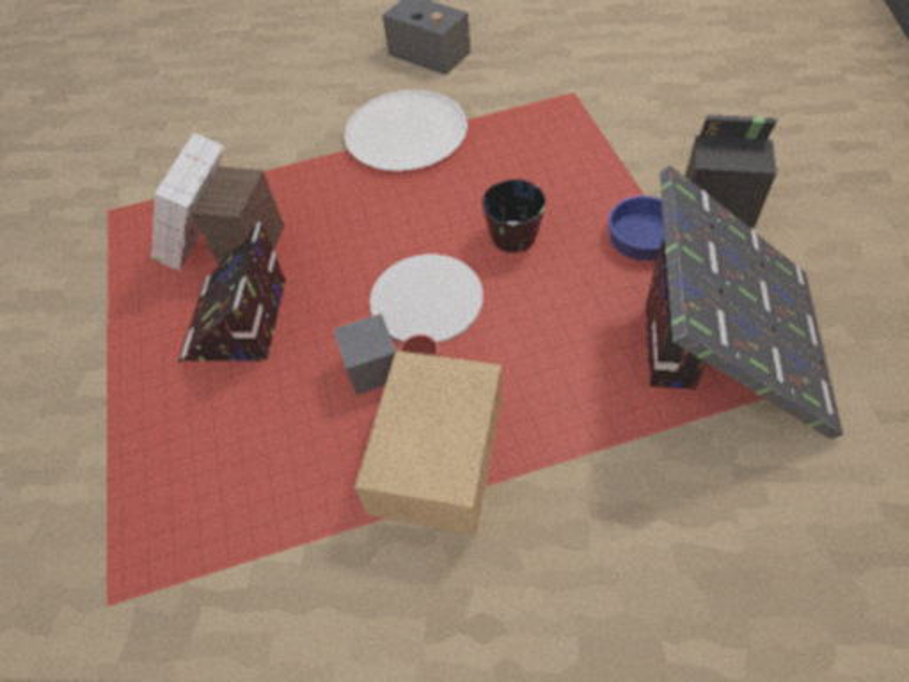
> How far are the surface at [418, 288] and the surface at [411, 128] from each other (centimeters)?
23.5 cm
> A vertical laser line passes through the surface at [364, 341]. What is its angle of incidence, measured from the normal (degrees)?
0 deg
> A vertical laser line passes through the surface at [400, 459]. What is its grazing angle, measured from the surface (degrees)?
90 deg
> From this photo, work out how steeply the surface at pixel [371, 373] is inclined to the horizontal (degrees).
90 deg
